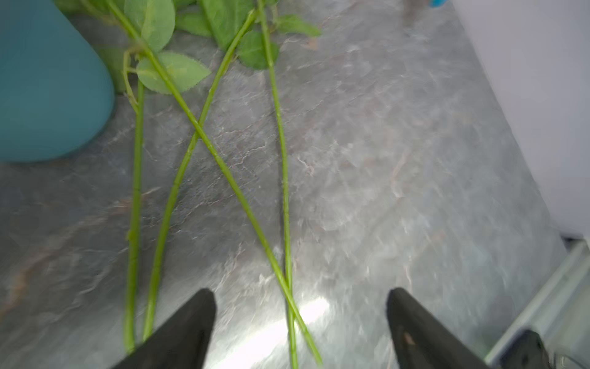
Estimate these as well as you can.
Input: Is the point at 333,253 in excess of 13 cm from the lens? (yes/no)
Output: Yes.
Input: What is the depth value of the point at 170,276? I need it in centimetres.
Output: 16.4 cm.
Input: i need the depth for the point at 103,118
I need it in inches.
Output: 6.2 in.
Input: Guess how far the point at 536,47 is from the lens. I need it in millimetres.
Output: 308 mm.
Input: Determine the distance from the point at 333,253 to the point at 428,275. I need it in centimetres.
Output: 12.2 cm.
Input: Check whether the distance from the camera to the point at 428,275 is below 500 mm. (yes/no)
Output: Yes.
